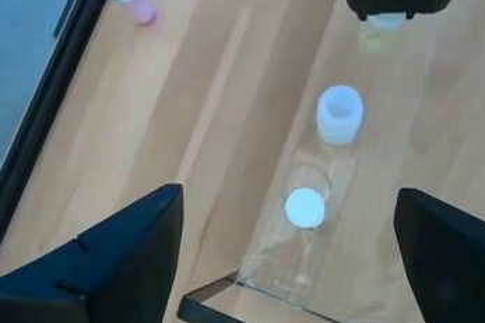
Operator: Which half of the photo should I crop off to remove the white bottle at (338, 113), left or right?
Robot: Right
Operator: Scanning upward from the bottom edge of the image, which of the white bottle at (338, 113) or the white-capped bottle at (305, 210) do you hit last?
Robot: The white bottle
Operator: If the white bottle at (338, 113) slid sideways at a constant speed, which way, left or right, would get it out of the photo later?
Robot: Left
